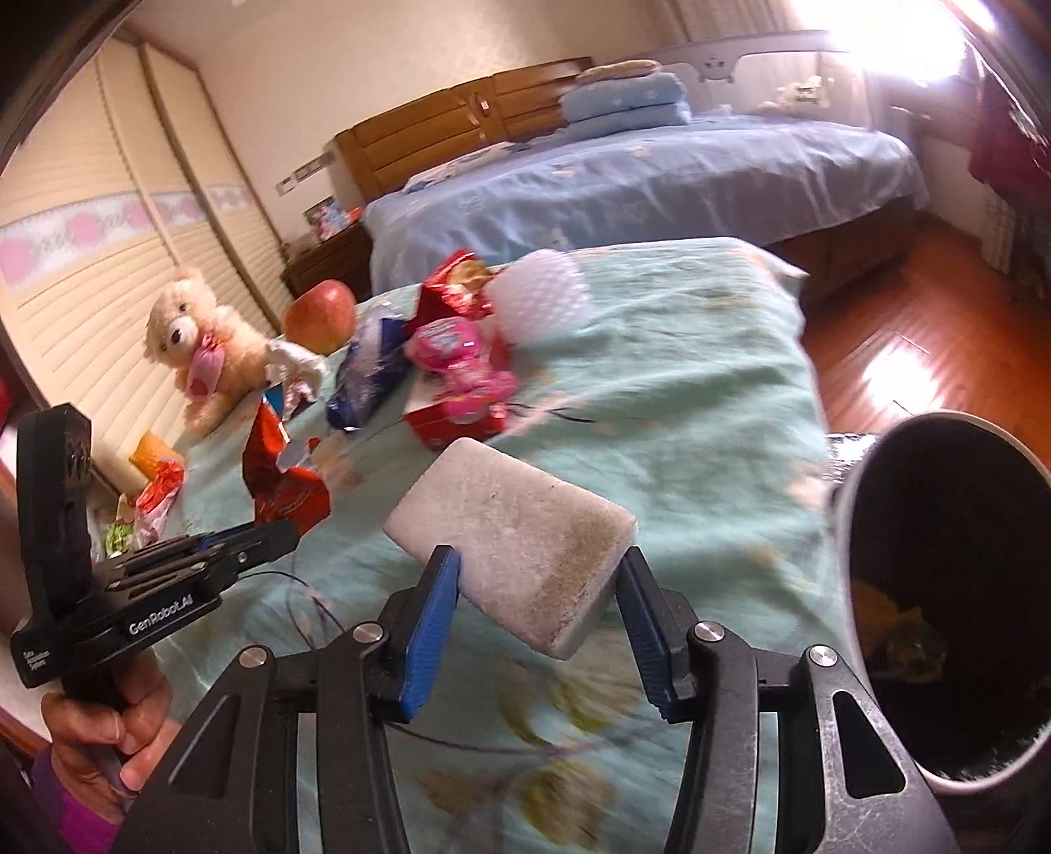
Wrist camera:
**Question:** Scanning the photo from top to bottom, which of the white block at [542, 546] or the teddy bear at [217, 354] would you reach first?
**Answer:** the teddy bear

**Question:** Which way, left or right in the image, would the white block at [542, 546] be shoved if the teddy bear were pushed straight into it?
**Answer:** right

**Question:** A tray lid slides in from the camera's right side. Which is hidden last: the teddy bear or the white block at [542, 546]?
**Answer:** the teddy bear

**Question:** Pulled directly away from the camera, would the white block at [542, 546] lead the way ahead of the teddy bear?
**Answer:** no

